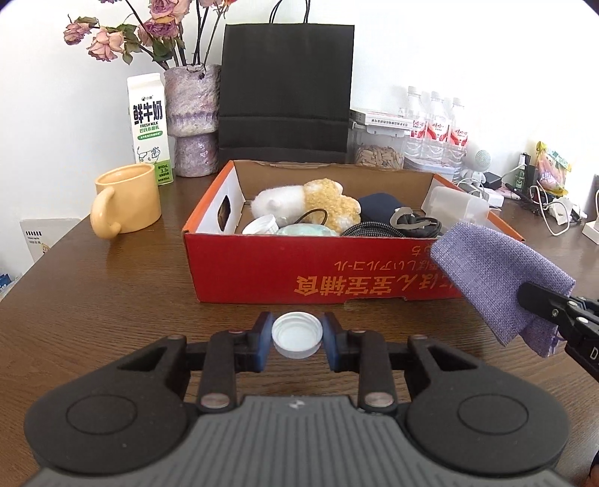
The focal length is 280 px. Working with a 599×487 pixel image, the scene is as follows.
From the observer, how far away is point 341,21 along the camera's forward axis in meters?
0.467

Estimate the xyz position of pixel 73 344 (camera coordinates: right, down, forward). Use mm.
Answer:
(-195, 82, 175)

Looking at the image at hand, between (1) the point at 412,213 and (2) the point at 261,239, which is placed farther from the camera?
(1) the point at 412,213

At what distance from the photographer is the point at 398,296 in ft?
0.804

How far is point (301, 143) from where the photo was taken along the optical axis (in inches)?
20.44

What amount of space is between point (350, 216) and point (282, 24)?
16.30 inches

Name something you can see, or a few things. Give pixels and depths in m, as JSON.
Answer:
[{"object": "brown desk", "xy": [112, 292], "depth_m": 0.239}, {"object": "white bottle cap", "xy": [296, 339], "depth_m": 0.132}, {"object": "purple cloth", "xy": [494, 277], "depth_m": 0.165}, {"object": "red cardboard box", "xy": [318, 277], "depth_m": 0.225}]

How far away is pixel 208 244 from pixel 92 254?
220 millimetres

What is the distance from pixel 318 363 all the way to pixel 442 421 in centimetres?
15.2

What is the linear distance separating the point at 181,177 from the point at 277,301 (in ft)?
1.463

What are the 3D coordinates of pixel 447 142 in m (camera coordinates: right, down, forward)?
(0.358, -0.258, 0.564)

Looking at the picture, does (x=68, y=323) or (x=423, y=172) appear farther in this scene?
(x=423, y=172)

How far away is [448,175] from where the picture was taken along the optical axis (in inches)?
20.65

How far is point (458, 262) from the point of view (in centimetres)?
18.5

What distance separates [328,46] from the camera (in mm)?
418

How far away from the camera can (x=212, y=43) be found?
484 mm

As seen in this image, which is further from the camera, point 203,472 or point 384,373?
point 384,373

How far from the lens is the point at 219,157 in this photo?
53.3cm
